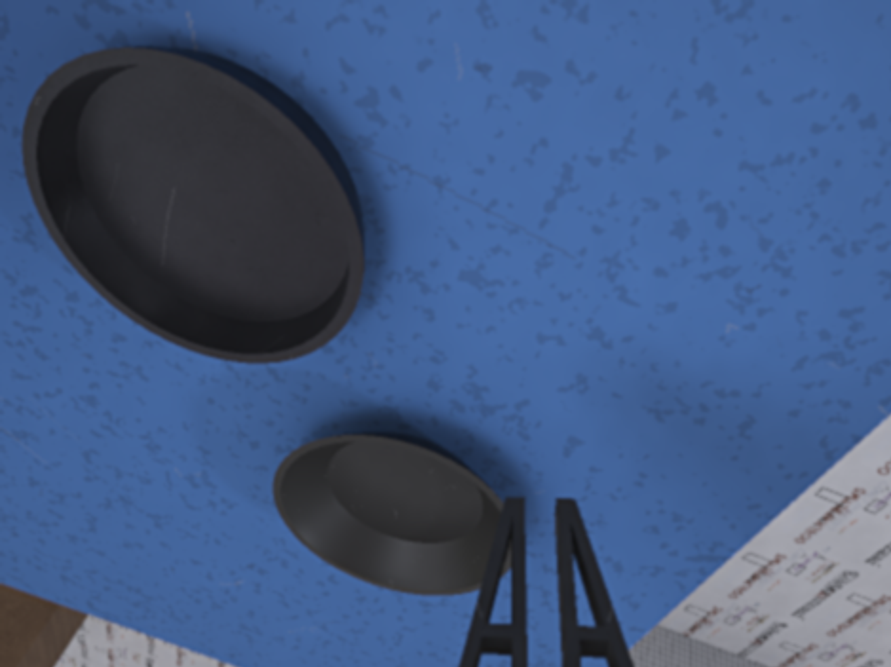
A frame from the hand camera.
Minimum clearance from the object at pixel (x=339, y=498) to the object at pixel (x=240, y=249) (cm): 3
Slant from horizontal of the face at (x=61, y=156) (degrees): 71
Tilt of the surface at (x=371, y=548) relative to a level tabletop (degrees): 46
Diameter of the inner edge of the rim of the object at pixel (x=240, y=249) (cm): 8
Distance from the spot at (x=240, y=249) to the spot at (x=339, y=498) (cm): 10
